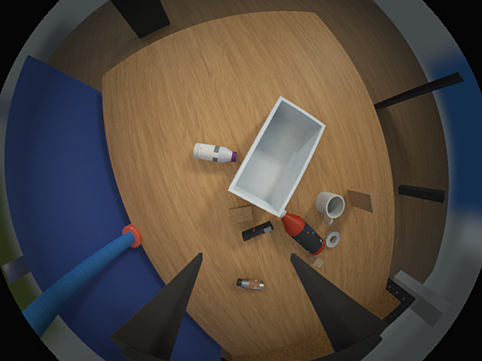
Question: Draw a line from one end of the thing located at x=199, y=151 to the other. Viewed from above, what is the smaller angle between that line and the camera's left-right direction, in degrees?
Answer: 10°

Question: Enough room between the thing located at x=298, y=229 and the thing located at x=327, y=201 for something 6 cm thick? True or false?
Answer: False

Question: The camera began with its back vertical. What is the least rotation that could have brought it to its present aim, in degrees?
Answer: 85°

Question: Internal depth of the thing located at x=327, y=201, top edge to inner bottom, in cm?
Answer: 7 cm

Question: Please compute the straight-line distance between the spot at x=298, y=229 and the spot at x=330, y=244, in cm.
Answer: 20 cm

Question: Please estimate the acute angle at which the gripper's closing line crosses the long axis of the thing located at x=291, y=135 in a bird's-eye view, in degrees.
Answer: 63°

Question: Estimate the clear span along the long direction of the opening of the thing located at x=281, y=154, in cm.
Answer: 26 cm

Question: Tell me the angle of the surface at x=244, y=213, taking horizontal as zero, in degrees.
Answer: 0°

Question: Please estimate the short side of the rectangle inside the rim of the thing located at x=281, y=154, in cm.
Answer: 13 cm

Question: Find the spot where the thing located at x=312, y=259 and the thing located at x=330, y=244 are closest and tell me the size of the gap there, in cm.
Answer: 5 cm

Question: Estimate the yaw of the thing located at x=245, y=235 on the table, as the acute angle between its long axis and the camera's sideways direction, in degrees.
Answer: 22°

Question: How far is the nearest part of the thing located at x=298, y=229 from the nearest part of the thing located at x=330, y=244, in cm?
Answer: 2 cm

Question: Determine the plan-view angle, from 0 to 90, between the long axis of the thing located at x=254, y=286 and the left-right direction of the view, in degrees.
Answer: 17°

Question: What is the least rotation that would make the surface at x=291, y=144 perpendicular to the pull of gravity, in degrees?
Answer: 0°

